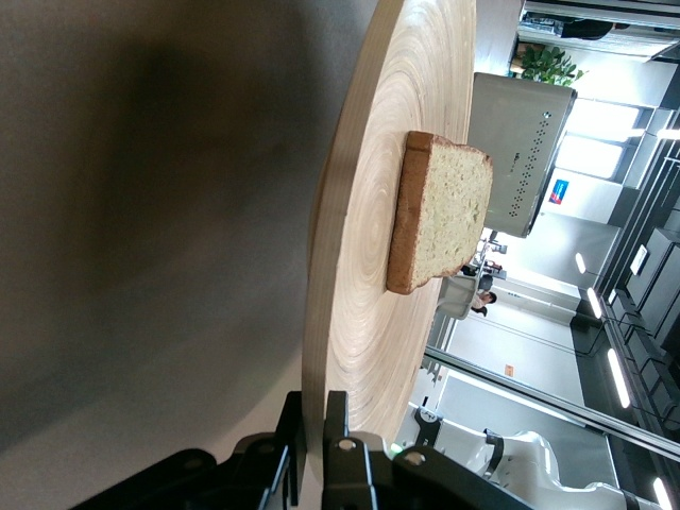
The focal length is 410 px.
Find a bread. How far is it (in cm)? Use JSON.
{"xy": [447, 175], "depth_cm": 23.2}
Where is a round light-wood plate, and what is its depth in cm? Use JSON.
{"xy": [367, 332], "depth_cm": 22.8}
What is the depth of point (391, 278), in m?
0.232
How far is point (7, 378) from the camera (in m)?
0.135
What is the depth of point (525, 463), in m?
0.802
